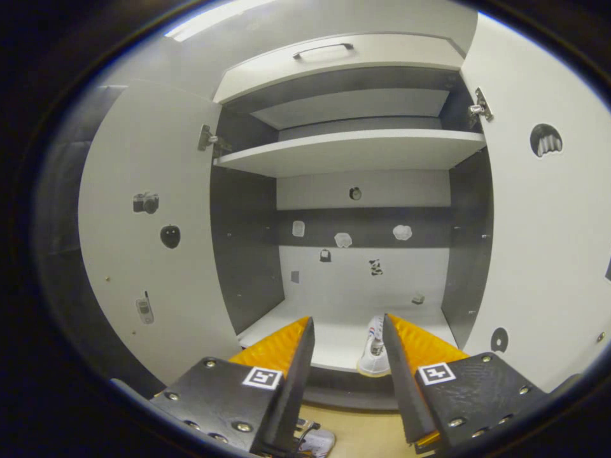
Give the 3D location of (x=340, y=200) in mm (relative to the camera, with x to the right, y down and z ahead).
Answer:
(99, -94, 568)

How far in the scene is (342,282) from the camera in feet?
1.910

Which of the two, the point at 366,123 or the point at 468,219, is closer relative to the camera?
the point at 468,219

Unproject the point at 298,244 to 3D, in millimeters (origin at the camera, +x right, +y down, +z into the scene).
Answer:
(-21, 54, 625)

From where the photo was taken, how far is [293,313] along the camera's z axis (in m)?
0.558

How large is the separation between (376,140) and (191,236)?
36.8 cm

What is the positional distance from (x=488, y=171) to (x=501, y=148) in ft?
0.296

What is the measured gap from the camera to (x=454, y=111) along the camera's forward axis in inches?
11.10

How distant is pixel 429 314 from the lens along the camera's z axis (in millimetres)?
451

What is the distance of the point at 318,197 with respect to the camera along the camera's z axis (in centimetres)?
59.2

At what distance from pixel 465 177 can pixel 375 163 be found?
215mm

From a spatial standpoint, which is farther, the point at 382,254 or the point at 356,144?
the point at 382,254

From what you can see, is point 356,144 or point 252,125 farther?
point 252,125

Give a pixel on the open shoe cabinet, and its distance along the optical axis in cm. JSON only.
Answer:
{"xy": [350, 149], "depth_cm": 33.7}

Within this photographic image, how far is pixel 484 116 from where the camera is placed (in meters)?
0.156

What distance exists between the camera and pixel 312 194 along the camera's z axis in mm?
598

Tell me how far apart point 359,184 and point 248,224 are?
32.3 cm

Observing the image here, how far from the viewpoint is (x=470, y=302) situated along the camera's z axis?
0.890 ft
